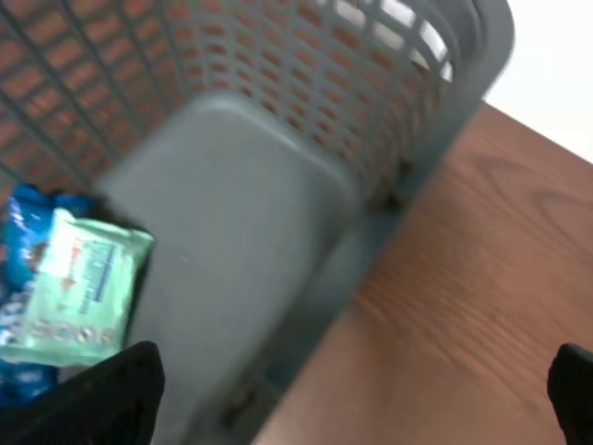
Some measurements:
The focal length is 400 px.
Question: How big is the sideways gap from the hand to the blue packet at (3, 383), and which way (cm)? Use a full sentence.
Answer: Laterally, the blue packet at (3, 383) lies away from the gripper tips by 27.2 cm to the left.

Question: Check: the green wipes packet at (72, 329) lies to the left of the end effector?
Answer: yes

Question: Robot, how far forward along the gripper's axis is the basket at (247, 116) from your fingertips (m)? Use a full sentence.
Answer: Depth-wise, along the approach, the basket at (247, 116) lies in front of the fingers by 0.406 m.

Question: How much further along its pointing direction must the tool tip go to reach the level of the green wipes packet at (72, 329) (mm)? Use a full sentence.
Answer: Projected onto the approach axis, the distance from the fingertips to the green wipes packet at (72, 329) comes to 178 mm.

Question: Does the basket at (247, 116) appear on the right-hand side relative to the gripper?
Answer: no

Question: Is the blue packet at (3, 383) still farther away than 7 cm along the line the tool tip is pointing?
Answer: yes

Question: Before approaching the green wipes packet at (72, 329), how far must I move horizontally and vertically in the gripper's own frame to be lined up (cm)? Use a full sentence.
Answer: In the end effector's frame, pointing the fingers straight at the green wipes packet at (72, 329) calls for a shift of 22.6 cm to the left and 14.6 cm down.

